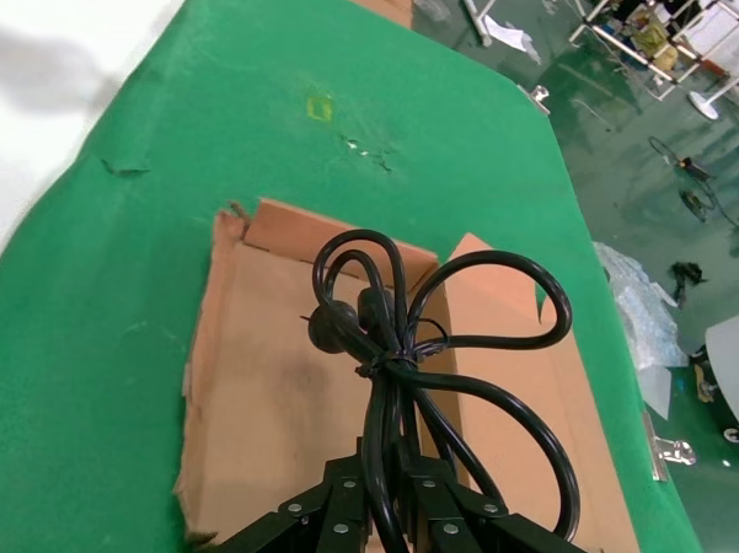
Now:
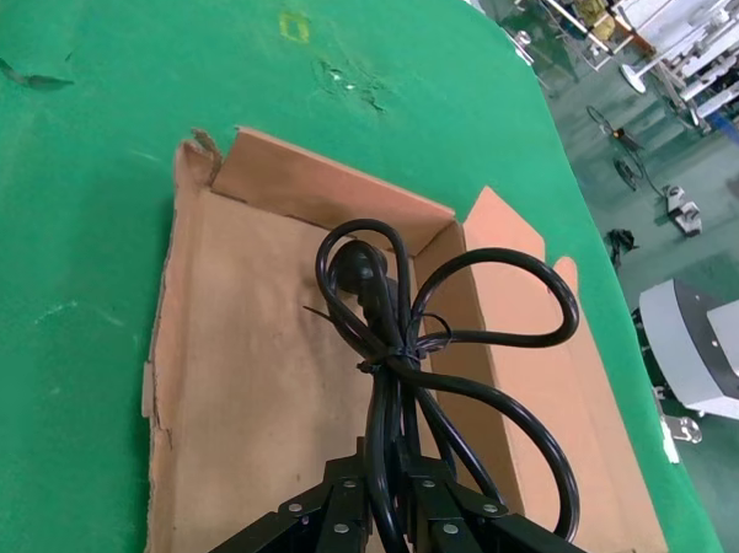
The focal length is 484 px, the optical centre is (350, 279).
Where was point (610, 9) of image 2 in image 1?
[671, 39]
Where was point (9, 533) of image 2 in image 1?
[100, 466]
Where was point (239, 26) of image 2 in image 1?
[273, 113]
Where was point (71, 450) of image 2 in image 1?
[139, 419]
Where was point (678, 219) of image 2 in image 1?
out of view
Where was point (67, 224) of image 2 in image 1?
[142, 269]
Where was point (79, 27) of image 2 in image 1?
[155, 131]
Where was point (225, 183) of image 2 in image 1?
[253, 238]
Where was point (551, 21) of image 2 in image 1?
[609, 55]
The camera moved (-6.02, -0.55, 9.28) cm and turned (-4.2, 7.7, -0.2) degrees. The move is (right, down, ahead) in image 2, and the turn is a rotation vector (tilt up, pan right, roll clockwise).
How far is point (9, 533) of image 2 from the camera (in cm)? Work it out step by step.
Same point in image 1: (100, 466)
Lens distortion: small
Corrected for the turn = (100, 466) rotated by (4.2, -7.7, 0.2) degrees = (18, 439)
Shift in y = 439 - 533 = -94 px
Pixels from centre = 439 - 279 = 160 px
Depth = (focal length · move down - pixels from centre · move ahead) / shift = (484 · (-0.55) - 160 · 9.28) / (-94) = (-266.2 - 1484.8) / (-94) = -1751 / (-94) = 18.6 cm
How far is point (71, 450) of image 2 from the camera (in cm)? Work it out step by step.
Same point in image 1: (139, 419)
Lens distortion: small
Corrected for the turn = (139, 419) rotated by (4.2, -7.7, 0.2) degrees = (61, 389)
Shift in y = 389 - 450 = -61 px
Pixels from centre = 389 - 279 = 110 px
Depth = (focal length · move down - pixels from centre · move ahead) / shift = (484 · (-0.55) - 110 · 9.28) / (-61) = (-266.2 - 1020.8) / (-61) = -1287 / (-61) = 21.1 cm
